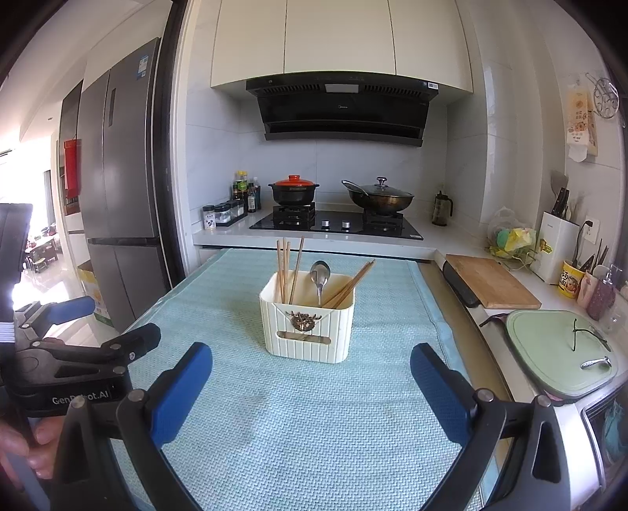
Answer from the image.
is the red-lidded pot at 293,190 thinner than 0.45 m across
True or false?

True.

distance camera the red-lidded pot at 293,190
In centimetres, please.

Maybe 106.9 cm.

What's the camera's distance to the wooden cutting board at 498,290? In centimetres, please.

Estimated at 49.6 cm.

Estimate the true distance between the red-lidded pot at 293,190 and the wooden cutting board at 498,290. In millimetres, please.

It's about 915 mm.

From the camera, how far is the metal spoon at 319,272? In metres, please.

The metal spoon at 319,272 sits about 0.487 m away.

